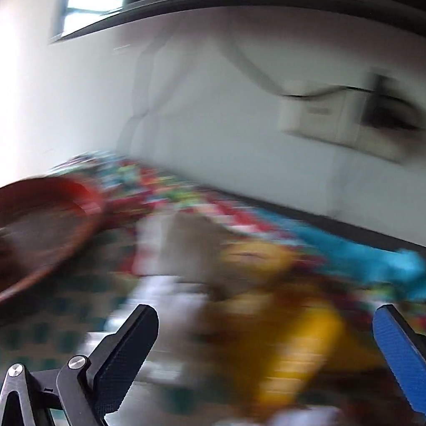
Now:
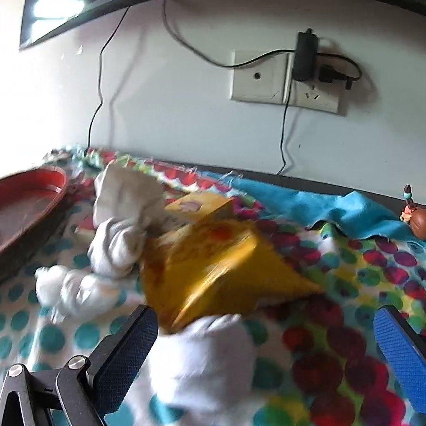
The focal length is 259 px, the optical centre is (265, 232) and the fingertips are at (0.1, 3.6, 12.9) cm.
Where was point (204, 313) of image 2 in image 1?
[288, 402]
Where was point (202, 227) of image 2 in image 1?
[270, 292]
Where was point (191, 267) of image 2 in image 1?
[266, 343]
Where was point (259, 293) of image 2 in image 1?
[331, 373]
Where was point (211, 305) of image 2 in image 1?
[295, 393]
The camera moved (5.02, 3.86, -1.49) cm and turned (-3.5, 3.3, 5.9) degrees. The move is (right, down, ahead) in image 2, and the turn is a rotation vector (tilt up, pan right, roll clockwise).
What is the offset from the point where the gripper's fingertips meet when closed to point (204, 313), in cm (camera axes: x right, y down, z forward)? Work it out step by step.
Match in image 1: (288, 402)
Lens distortion: too large to triangulate
Depth by eye: about 14.3 cm
Right of the camera: about -3.5 cm
Down from the camera: about 4.7 cm
From the fingertips = (right, down, depth) - fingertips = (-3.5, 4.7, 14.3) - (0.1, 3.6, 12.9) = (-3.6, 1.1, 1.4) cm
If I closed now, would that point be between the fingertips? maybe
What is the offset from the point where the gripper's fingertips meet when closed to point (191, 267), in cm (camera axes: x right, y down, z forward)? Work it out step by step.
Match in image 1: (266, 343)
Lens distortion: small
Corrected for the turn = (266, 343) rotated by (3.5, -3.3, -5.9) degrees = (262, 325)
Disparity in x = 262 - 191 = 71 px
Pixels from centre = 262 - 265 = -3 px
Depth = (focal length * move right - pixels from centre * move ahead) / disparity = (259 * 5.02 - (-3) * (-1.49)) / 71 = (1300.18 - 4.47) / 71 = 1295.71 / 71 = 18.2 cm
Right of the camera: about -5.4 cm
Down from the camera: about 2.5 cm
From the fingertips = (right, down, depth) - fingertips = (-5.4, 2.5, 18.2) - (0.1, 3.6, 12.9) = (-5.5, -1.1, 5.3) cm
If I closed now, would that point be between the fingertips? no
